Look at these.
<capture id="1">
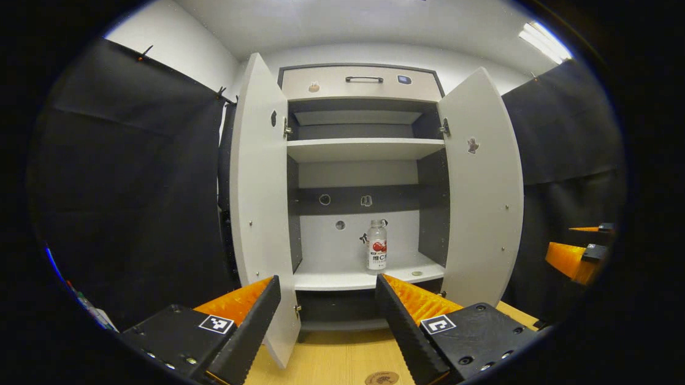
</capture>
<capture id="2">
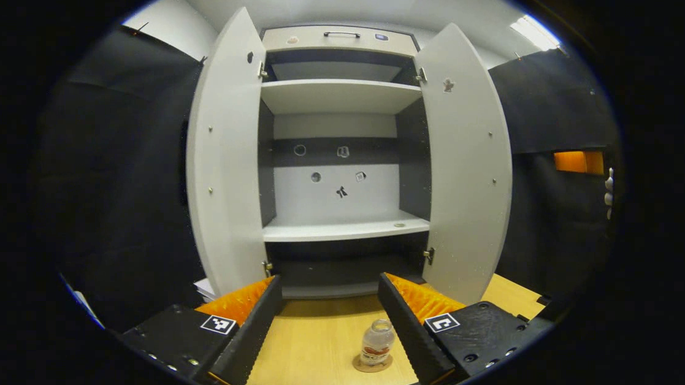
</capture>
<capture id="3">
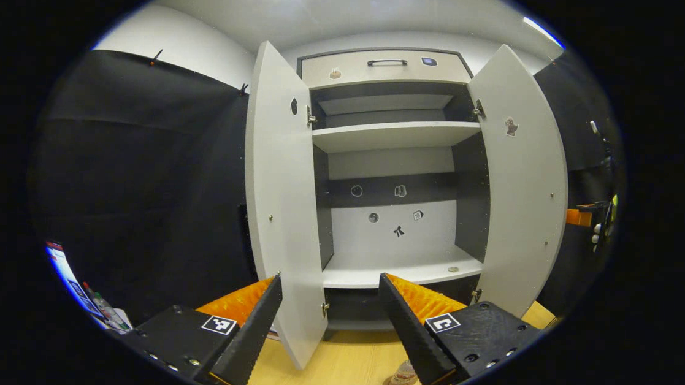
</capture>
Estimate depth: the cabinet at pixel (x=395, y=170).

684 mm

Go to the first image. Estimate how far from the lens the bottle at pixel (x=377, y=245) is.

547 mm

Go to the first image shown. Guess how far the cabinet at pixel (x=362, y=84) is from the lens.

497 mm

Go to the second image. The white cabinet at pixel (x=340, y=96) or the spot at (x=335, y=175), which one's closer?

The white cabinet at pixel (x=340, y=96)

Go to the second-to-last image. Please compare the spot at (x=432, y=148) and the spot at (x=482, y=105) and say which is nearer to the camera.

The spot at (x=482, y=105)

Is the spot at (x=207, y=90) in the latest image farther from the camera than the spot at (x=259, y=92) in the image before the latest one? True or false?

True

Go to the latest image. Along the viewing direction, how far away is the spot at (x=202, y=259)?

711 mm

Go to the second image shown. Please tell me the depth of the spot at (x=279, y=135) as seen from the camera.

663 mm

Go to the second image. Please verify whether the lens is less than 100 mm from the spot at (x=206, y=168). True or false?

False

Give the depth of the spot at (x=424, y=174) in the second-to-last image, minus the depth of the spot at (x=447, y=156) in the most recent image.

-104 mm

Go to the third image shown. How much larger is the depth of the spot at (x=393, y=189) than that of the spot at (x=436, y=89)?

225 mm

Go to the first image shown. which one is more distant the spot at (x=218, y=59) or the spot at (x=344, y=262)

The spot at (x=218, y=59)

